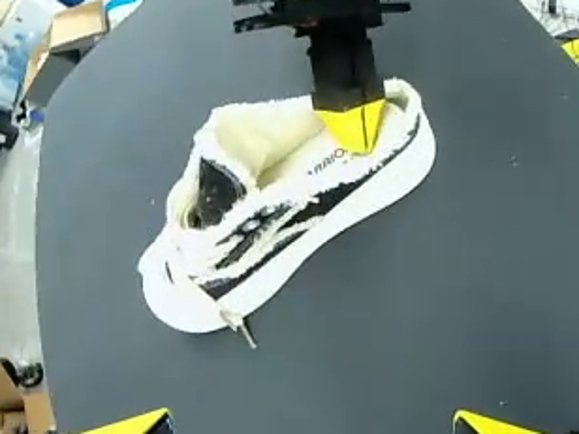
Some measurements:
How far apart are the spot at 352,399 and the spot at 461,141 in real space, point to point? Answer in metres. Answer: 0.204m
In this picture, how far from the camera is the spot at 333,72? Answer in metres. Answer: 0.227m
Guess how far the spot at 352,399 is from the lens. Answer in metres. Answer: 0.253m
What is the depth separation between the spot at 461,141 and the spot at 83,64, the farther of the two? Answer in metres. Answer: 0.381m
